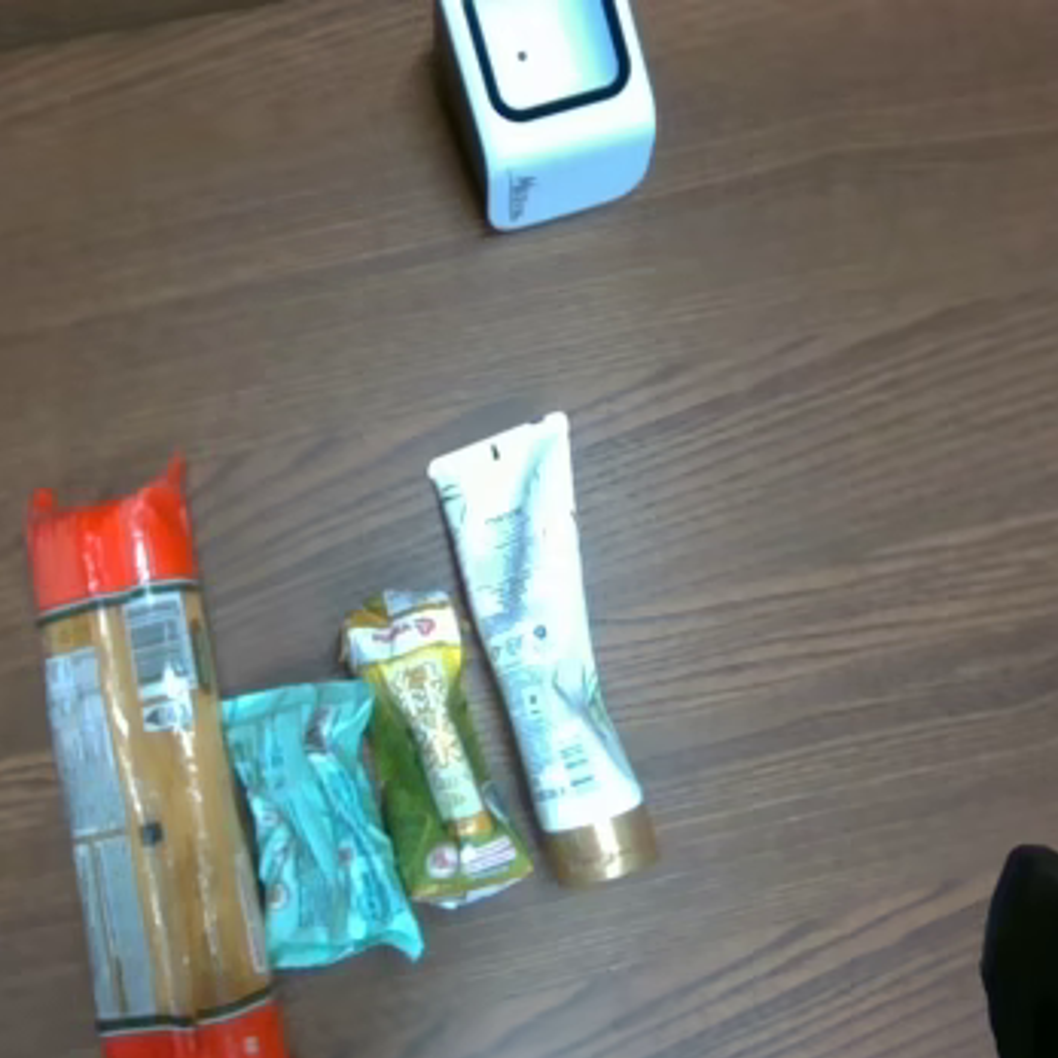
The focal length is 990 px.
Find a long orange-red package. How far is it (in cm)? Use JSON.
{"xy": [187, 1010], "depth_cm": 40.6}
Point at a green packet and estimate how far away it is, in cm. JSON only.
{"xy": [455, 843], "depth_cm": 41.9}
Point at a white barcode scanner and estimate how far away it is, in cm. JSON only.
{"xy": [544, 74], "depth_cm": 47.0}
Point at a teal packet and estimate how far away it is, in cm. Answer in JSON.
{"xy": [294, 730], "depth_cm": 43.6}
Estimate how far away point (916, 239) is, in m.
0.543
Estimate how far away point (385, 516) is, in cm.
49.7
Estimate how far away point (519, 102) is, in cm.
47.0
